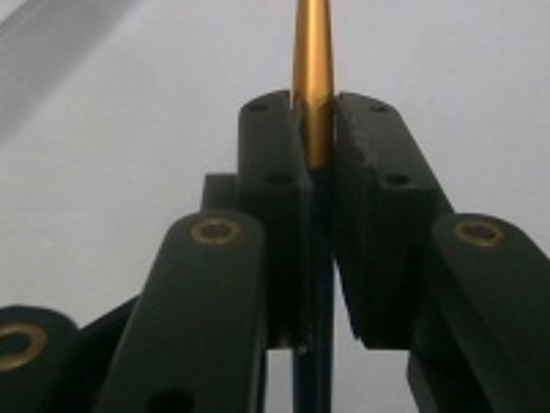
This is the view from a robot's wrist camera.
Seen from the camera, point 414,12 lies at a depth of 209 mm.
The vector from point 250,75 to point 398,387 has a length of 111 mm.
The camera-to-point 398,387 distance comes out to 186 mm.
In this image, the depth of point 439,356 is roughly 79 mm.
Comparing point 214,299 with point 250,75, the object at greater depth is point 250,75.
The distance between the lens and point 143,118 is 191 mm.
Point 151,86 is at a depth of 194 mm.
